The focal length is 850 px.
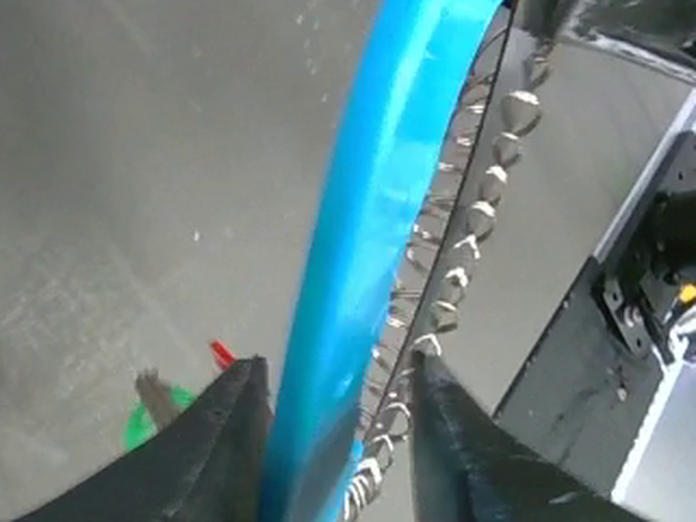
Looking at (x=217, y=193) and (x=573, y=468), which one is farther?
(x=573, y=468)

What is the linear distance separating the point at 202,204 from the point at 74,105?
6.6cm

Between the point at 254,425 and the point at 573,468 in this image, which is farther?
the point at 573,468

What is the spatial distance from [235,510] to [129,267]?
0.798 ft

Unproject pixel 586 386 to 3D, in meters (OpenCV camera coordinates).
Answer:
(0.148, 0.078, 0.530)

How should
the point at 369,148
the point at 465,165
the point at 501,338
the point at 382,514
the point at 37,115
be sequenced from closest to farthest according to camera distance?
the point at 369,148 → the point at 465,165 → the point at 37,115 → the point at 382,514 → the point at 501,338

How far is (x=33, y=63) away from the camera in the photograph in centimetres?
30.6

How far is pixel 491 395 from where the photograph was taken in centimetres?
47.1

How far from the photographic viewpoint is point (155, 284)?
0.332 meters

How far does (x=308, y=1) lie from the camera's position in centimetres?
40.3

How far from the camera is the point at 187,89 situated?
0.352 m

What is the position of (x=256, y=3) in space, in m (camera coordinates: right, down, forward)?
(-0.041, -0.116, 0.382)

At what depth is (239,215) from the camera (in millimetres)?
364

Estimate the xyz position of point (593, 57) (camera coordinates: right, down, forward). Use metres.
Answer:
(0.167, -0.139, 0.581)

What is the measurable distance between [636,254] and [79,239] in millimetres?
398

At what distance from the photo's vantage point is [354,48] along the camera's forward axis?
42.2 cm

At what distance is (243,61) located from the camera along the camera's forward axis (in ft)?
1.225

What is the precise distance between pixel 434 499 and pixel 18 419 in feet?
0.763

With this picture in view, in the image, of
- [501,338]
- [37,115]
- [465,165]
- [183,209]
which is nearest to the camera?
[465,165]

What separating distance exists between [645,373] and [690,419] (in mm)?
75

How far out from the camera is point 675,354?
2.019ft

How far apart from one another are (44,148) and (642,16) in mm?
211

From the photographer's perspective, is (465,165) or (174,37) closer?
(465,165)
